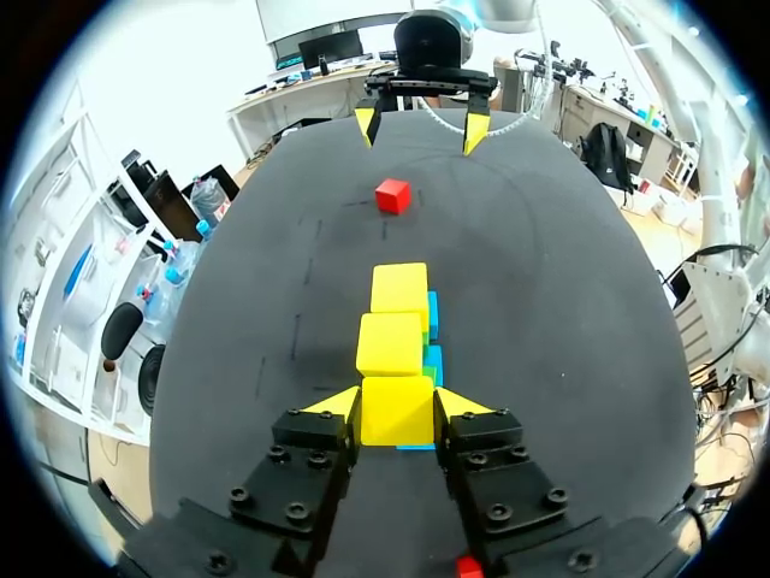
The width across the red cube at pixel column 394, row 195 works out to 4 cm.
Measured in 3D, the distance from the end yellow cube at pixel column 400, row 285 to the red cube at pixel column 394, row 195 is 18 cm.
